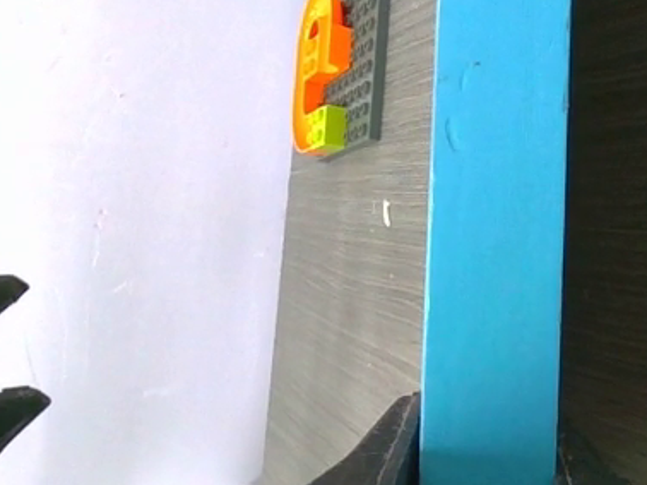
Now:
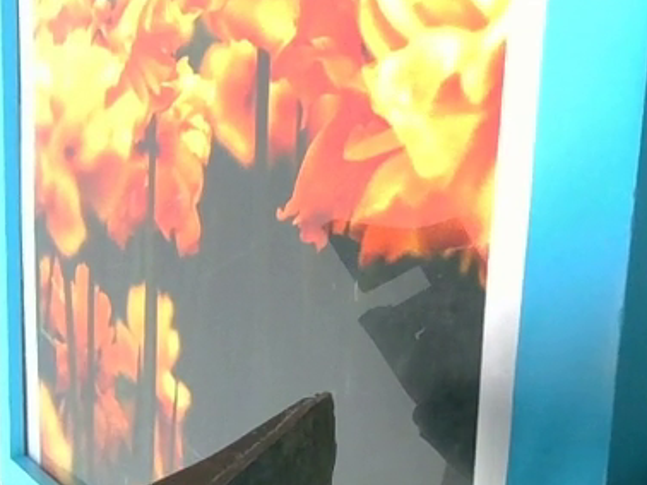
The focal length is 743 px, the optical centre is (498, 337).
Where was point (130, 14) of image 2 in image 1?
hidden
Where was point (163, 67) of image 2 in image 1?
hidden
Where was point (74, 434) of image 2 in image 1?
hidden
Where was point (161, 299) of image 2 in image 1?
hidden
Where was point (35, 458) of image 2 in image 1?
out of view
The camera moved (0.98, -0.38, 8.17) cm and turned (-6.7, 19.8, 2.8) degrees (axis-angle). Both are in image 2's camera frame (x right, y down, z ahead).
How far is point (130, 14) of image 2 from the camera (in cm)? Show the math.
Match in image 1: hidden, so can't triangulate
Estimated depth ≈ 24.2 cm
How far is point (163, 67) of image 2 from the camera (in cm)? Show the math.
Match in image 1: hidden, so can't triangulate
Estimated depth ≈ 23.0 cm
